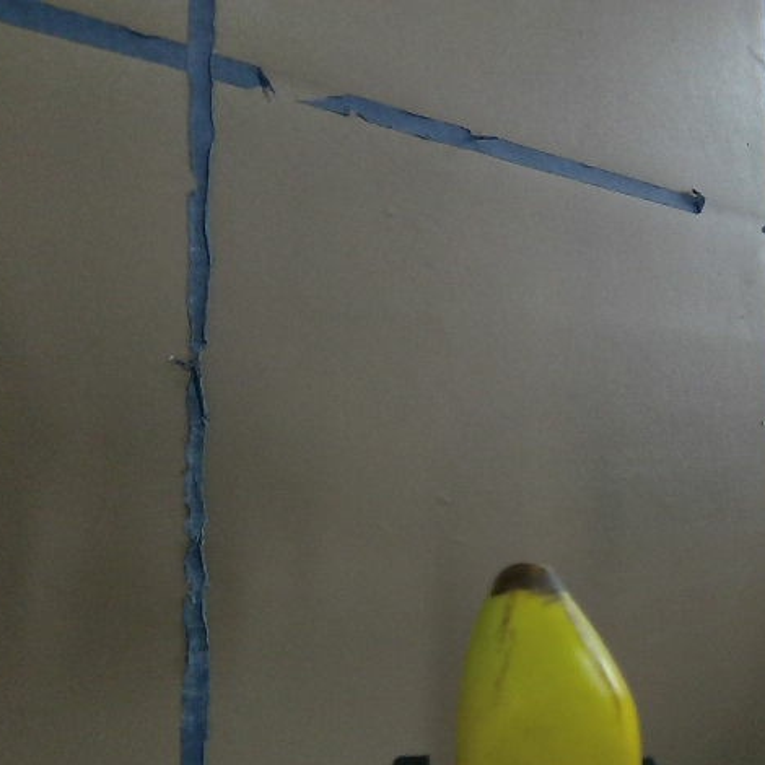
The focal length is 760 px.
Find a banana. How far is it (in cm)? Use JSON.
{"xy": [547, 708], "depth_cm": 12.5}
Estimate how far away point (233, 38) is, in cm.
28.0
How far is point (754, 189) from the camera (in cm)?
50.3
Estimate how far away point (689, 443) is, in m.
0.446
